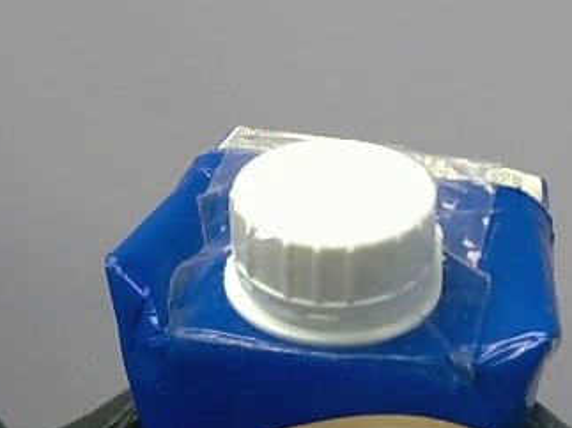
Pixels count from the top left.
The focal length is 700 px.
As seen in the photo, which lies farther from the camera: the surface at (204, 53) or the surface at (236, 285)?
the surface at (204, 53)

As seen in the photo, which lies farther from the camera: the surface at (420, 220) or the surface at (45, 128)?
the surface at (45, 128)

As seen in the photo, which lies farther from the camera: the surface at (239, 338) or the surface at (541, 23)?
the surface at (541, 23)

Say the depth of the surface at (385, 336). Round it.
4 inches

